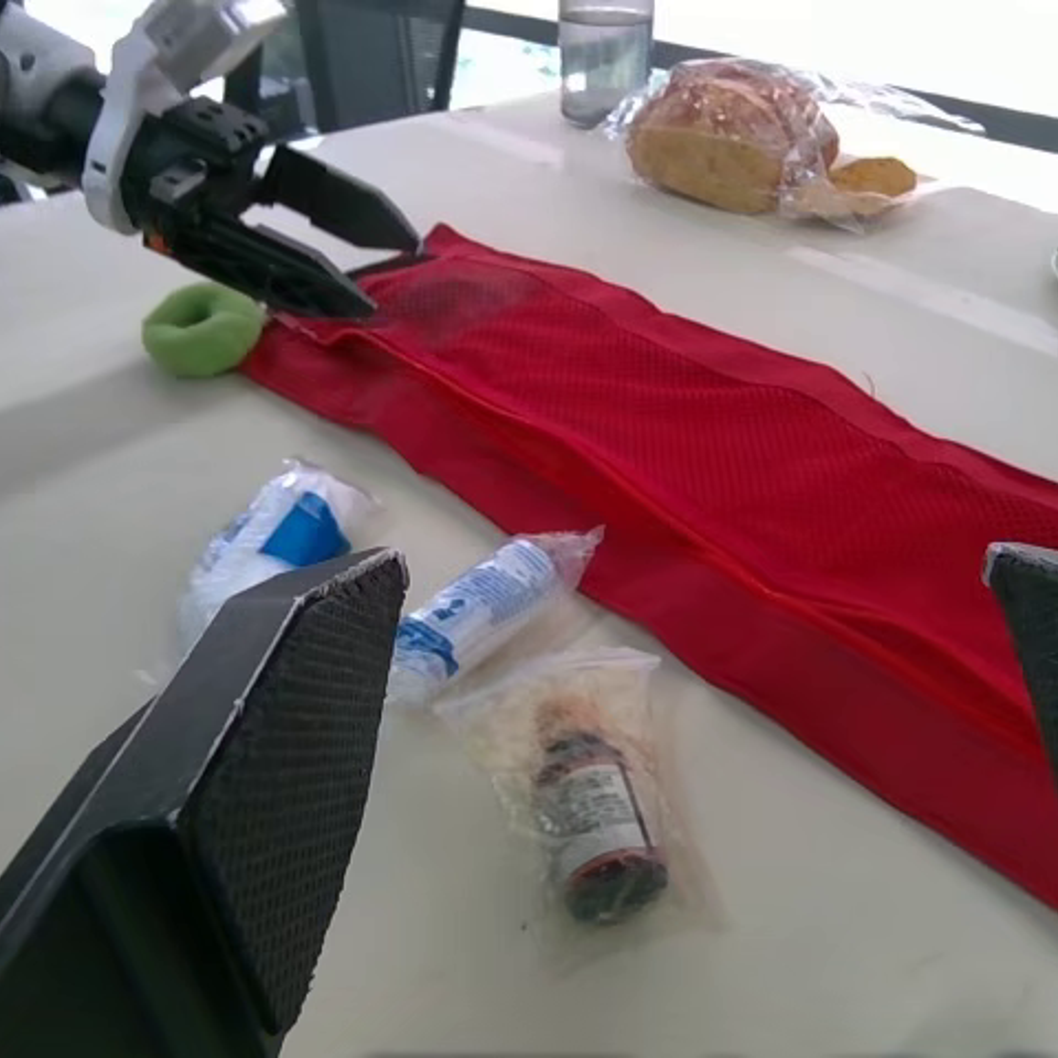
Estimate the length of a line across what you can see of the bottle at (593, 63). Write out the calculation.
Actual size ≈ 7.4 cm
Endpoints: (563, 63), (649, 63)
Size in pixels = 649 − 563 = 86 px
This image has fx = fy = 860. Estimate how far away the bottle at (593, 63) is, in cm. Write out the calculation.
Depth = focal length × actual size ÷ size in pixels = 860 × 7.4 ÷ 86 = 74.0 cm
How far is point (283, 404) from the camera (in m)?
0.41
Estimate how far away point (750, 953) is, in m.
0.21
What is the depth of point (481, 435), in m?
0.38
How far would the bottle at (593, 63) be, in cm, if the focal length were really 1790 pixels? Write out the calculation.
Depth = focal length × actual size ÷ size in pixels = 1790 × 7.4 ÷ 86 = 154.0 cm
